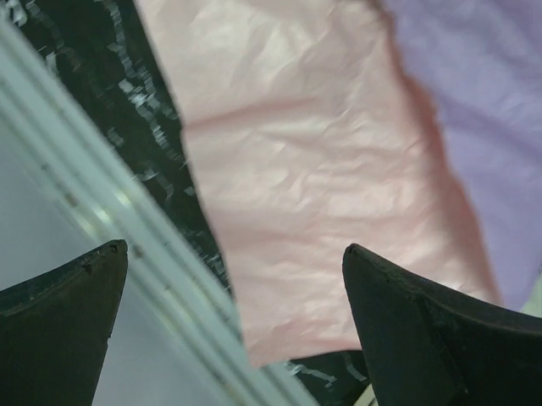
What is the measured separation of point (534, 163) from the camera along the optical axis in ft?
1.149

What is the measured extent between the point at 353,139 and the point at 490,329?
0.284 metres

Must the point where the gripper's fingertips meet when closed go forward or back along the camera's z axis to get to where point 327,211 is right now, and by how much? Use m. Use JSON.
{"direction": "forward", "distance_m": 0.199}

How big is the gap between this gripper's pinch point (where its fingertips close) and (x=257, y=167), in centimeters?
18.9

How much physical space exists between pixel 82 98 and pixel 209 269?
20.1 cm

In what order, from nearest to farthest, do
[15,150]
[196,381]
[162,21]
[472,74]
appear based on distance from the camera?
[162,21]
[472,74]
[15,150]
[196,381]

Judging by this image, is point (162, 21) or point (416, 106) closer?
point (162, 21)

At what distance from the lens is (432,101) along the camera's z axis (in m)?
0.335

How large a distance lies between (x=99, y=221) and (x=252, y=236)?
163mm

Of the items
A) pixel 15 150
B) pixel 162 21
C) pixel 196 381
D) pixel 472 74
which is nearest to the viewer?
pixel 162 21

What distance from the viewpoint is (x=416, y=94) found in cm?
33.3

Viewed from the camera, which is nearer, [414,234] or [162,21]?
[162,21]

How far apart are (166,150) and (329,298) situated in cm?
21.0

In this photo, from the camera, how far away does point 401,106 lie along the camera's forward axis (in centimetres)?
33.5

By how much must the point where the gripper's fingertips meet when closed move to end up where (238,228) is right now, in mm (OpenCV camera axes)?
(-15, 5, 193)

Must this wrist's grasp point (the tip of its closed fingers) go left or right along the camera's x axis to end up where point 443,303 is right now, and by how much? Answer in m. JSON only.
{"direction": "right", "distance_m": 0.056}

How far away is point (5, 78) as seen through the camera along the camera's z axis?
1.076 feet

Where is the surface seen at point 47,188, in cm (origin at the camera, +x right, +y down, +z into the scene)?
(-23.5, -1.6, 36.4)

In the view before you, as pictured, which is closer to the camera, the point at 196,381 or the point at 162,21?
the point at 162,21

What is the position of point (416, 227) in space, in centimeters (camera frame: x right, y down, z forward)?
(13.7, 2.4, 35.9)

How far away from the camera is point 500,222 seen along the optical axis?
1.091 feet

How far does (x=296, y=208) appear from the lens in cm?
34.5

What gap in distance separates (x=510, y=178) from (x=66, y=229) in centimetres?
42.7

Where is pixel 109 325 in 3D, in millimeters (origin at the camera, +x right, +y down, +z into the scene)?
(-58, 44, 127)

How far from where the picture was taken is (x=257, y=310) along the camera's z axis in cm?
36.4

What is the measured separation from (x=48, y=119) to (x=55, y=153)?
34mm

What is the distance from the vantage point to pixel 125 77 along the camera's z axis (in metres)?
0.318
